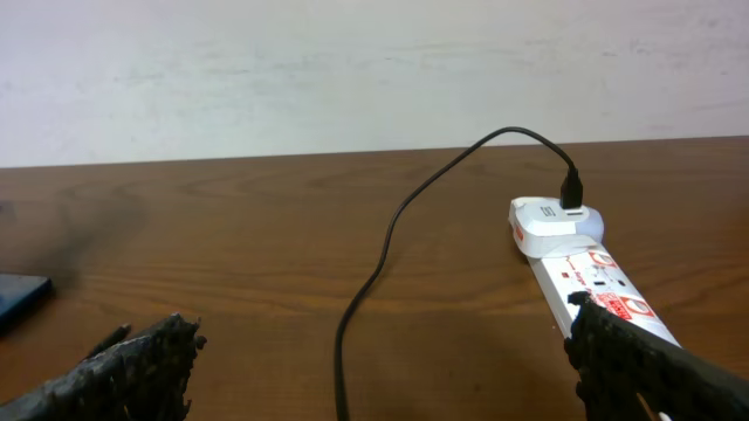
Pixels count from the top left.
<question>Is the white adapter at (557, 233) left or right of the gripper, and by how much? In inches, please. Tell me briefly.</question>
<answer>My estimate is 6.2 inches right.</answer>
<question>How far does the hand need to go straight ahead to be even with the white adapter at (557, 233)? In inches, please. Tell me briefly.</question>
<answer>8.3 inches along the approach axis.</answer>
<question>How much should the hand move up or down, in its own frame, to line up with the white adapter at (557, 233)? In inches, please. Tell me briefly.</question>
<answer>You'd move 3.2 inches down.</answer>
